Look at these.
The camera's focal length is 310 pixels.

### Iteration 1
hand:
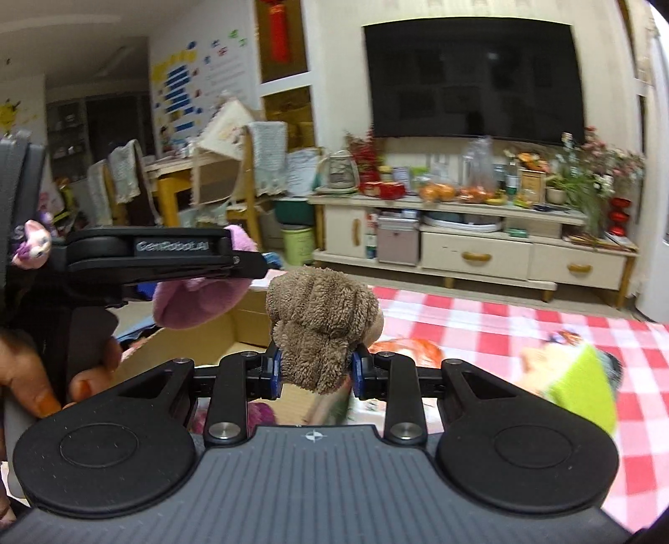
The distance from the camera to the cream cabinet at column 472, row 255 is 1.20 m.
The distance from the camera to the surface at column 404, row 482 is 0.05 m.
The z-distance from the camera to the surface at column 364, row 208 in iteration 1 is 1.45 m.

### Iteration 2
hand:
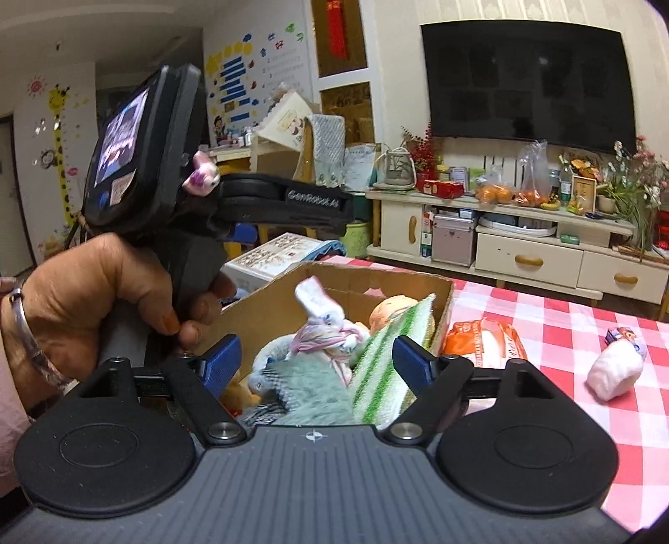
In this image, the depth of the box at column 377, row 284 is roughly 0.42 m.
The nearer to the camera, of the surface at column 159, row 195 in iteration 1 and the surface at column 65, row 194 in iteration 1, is the surface at column 159, row 195 in iteration 1.
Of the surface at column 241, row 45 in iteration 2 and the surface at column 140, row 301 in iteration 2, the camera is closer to the surface at column 140, row 301 in iteration 2.
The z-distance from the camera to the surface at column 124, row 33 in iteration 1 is 2.12 m.
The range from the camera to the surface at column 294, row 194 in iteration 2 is 0.13 m.
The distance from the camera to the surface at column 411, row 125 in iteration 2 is 1.60 m.
